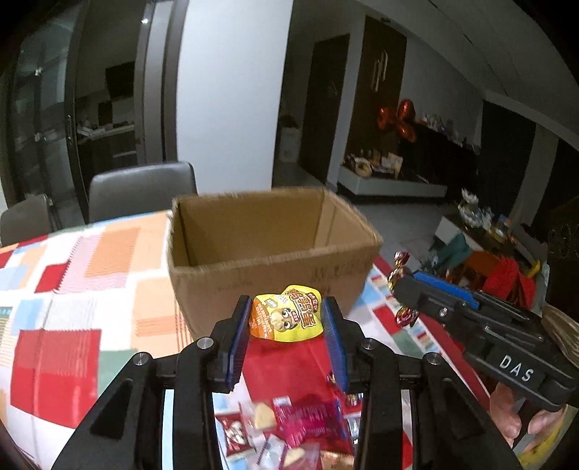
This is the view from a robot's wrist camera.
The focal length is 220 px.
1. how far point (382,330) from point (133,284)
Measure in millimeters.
About 437 mm.
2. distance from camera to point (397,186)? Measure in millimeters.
About 2378 mm.
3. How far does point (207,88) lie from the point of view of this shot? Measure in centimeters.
About 93.3 cm.
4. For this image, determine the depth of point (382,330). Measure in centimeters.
About 31.7 cm.
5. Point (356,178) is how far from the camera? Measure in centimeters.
About 217.6 cm.
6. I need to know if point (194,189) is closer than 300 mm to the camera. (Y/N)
N.
